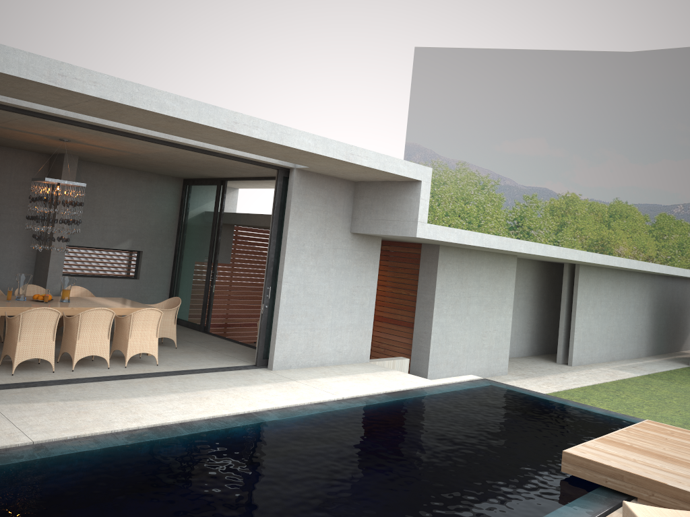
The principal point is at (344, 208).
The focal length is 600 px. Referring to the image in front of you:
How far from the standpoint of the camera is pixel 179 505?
14.6ft

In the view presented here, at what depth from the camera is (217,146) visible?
8.64 m

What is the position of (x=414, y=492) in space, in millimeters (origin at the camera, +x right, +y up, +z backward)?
(599, -2464, -5165)

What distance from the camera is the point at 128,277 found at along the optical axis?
12882 millimetres

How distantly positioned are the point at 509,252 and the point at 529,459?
21.9 feet

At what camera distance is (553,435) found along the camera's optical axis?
24.5 feet

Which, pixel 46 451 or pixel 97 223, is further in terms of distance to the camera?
pixel 97 223

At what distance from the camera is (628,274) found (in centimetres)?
2030

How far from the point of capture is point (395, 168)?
917 cm

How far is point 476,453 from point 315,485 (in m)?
2.15

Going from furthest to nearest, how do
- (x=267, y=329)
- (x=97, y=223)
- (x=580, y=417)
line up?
(x=97, y=223) > (x=267, y=329) > (x=580, y=417)

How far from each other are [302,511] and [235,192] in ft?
35.1

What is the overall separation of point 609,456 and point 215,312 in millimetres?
10625

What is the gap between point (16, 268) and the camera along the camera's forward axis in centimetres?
1120

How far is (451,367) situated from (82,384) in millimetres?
7949

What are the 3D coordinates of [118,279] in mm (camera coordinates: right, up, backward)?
(-4797, -1492, -12597)

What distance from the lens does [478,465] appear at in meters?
6.04

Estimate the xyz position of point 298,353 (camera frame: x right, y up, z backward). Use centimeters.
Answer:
(-77, -239, -984)

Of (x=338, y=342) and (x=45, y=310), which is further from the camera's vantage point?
(x=338, y=342)

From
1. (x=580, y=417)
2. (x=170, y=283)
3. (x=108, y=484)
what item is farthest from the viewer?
(x=170, y=283)

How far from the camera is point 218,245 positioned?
12457 mm

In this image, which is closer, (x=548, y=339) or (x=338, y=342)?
(x=338, y=342)

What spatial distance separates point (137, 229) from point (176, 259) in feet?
3.71
